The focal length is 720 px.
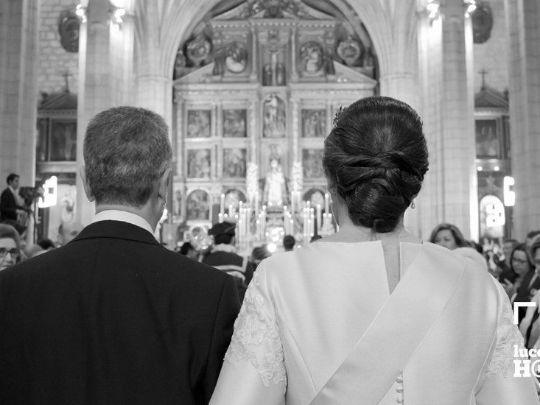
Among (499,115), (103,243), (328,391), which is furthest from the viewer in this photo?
(499,115)

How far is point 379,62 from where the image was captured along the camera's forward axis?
98.0ft

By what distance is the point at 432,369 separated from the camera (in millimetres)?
1708

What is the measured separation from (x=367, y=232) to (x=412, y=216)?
23579 millimetres

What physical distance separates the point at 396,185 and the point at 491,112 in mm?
26369

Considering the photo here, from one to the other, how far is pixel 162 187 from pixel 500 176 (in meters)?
25.6

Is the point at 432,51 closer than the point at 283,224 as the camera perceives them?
Yes

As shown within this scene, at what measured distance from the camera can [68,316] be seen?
6.44 feet

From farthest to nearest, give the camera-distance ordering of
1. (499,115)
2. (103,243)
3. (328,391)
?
(499,115), (103,243), (328,391)

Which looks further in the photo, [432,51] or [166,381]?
[432,51]

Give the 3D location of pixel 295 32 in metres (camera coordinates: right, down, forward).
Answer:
(1.10, -7.23, 30.55)

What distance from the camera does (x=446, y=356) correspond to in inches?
67.6

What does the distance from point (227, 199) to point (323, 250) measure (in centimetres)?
2798

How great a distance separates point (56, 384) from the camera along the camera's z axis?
1.94 m

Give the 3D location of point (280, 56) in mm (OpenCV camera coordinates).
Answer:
(442, -6261, 30716)

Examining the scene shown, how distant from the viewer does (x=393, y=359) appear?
1.68 meters

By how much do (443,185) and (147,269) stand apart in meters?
14.4

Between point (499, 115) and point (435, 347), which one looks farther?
point (499, 115)

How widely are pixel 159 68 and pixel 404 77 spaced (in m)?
9.81

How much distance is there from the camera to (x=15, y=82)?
1319cm

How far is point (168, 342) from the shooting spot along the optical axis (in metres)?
1.94

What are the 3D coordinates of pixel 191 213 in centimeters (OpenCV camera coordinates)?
(-325, 47, 2963)

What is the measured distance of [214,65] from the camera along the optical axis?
1204 inches
